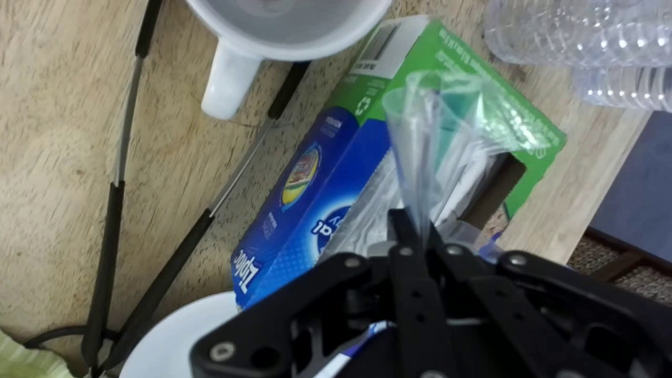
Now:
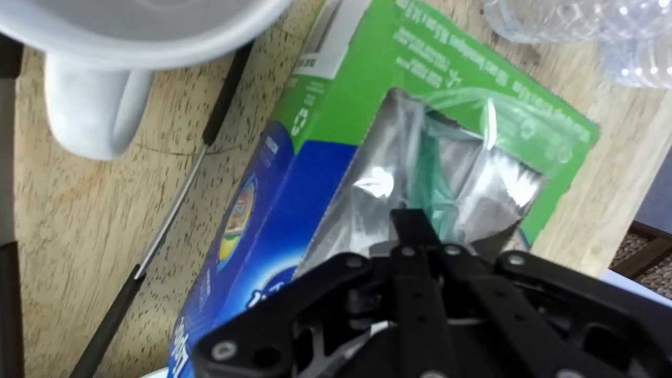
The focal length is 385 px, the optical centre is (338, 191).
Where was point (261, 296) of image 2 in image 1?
[317, 225]
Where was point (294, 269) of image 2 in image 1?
[341, 207]
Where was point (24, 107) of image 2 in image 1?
[144, 80]
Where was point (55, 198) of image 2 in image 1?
[154, 151]
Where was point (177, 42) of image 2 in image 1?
[305, 45]
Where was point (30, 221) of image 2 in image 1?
[133, 167]
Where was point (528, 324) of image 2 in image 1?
on the gripper
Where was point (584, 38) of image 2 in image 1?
[556, 63]
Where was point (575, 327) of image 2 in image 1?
on the gripper
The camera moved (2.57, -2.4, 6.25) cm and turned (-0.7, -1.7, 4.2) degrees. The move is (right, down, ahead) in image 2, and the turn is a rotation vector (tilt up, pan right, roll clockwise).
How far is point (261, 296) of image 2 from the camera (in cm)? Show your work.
In image 1: (317, 225)
Lens distortion: small
Corrected for the turn = (317, 225) rotated by (0.7, 1.7, -4.2) degrees = (331, 221)
Parallax in y = 221 − 296 = -75 px
Pixels from centre = 221 − 191 = 30 px
Depth = (focal length × move down − pixels from centre × move ahead) / parallax = (385 × (-2.4) − 30 × 6.25) / (-75) = (-924 − 187.5) / (-75) = -1111.5 / (-75) = 14.8 cm
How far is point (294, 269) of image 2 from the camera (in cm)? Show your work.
In image 1: (341, 207)
Lens distortion: small
Corrected for the turn = (341, 207) rotated by (0.7, 1.7, -4.2) degrees = (353, 202)
Parallax in y = 202 − 269 = -67 px
Pixels from centre = 202 − 191 = 11 px
Depth = (focal length × move down − pixels from centre × move ahead) / parallax = (385 × (-2.4) − 11 × 6.25) / (-67) = (-924 − 68.75) / (-67) = -992.75 / (-67) = 14.8 cm
